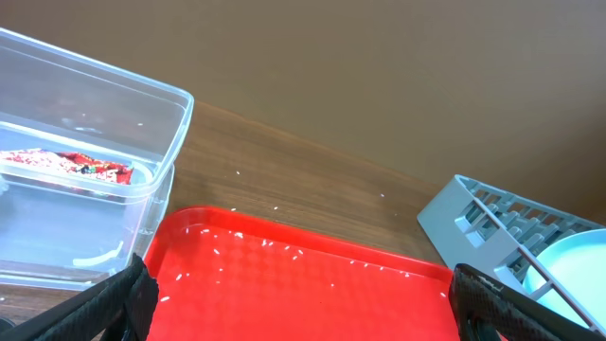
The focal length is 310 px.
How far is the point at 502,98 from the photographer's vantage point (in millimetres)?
633

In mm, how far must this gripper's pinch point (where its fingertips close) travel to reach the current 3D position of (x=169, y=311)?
190

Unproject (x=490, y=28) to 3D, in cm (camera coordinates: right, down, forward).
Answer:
(34.2, -26.0, 55.4)

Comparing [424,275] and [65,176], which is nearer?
[65,176]

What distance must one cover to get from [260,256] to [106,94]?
9.17 inches

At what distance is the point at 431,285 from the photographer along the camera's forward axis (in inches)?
15.89

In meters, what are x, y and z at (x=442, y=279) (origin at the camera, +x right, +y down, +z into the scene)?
(0.192, 0.149, 0.421)

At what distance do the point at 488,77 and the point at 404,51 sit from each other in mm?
187

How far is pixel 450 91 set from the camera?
2.011ft

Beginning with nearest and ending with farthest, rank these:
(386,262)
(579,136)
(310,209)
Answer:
(386,262), (310,209), (579,136)

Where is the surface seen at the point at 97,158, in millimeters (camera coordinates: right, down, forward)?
(-229, -14, 338)

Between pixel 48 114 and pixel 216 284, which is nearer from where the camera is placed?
pixel 216 284

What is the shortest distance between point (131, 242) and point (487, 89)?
672 millimetres

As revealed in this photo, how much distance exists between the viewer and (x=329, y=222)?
434 mm

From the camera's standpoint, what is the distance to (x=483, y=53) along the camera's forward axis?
57.7 cm

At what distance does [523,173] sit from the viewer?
0.75 metres

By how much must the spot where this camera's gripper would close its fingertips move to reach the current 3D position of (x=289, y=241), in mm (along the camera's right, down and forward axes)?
(-16, 47, 261)

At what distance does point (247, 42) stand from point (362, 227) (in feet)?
1.20

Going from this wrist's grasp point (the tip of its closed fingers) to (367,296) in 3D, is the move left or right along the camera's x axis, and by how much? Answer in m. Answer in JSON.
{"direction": "right", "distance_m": 0.072}

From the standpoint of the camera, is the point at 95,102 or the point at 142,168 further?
the point at 142,168

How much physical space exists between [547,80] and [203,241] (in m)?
0.72

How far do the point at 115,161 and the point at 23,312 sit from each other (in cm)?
18.1

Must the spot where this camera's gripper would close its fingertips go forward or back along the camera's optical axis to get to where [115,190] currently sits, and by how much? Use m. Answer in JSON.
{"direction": "forward", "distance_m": 0.087}

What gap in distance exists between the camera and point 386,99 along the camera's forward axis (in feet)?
2.00

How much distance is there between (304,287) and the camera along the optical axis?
0.31m

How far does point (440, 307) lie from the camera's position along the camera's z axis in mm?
376

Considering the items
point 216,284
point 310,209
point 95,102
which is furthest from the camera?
point 310,209
